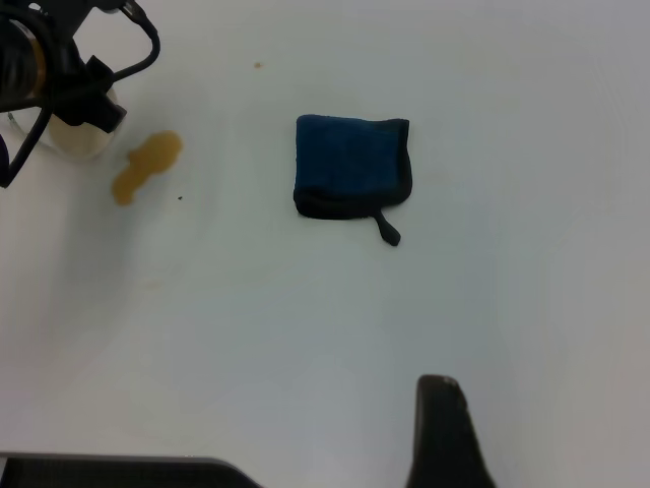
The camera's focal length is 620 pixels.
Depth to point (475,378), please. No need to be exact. Estimated at 49 cm.
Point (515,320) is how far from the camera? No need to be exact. Close to 51 cm.
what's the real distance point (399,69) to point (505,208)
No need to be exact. About 21 cm, straight-line.
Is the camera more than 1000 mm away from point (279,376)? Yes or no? no
